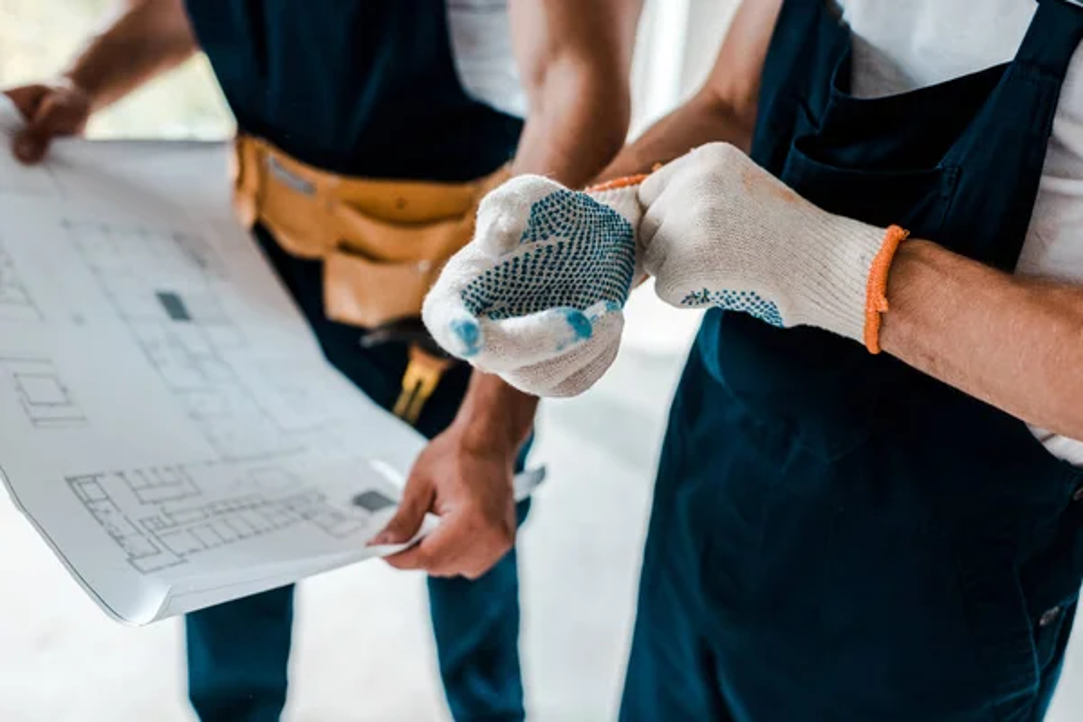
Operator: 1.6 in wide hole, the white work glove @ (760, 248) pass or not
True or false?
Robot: False.
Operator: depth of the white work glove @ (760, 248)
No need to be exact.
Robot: Approximately 101 cm.
